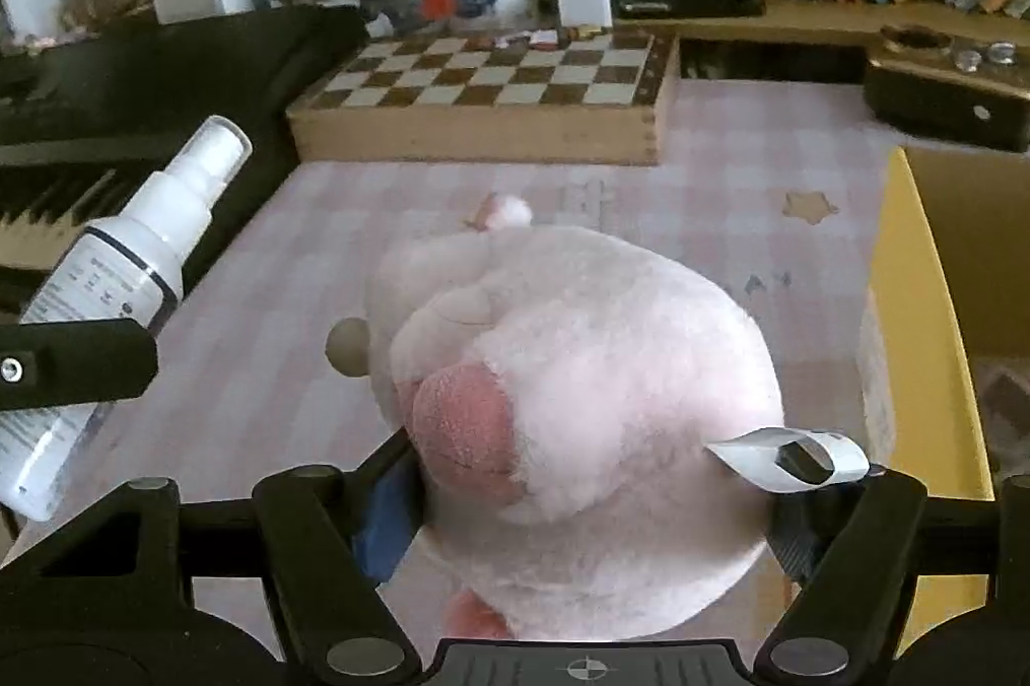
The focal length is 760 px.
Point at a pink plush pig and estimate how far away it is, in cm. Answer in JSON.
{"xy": [578, 405], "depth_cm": 9.4}
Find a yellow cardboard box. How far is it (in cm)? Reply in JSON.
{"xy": [923, 324], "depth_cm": 23.1}
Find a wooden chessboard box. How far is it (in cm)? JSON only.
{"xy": [487, 106], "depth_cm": 50.6}
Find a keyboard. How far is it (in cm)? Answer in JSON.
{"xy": [30, 172], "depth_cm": 58.6}
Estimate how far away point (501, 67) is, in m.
0.551
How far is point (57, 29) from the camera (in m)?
0.811
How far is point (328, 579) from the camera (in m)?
0.067
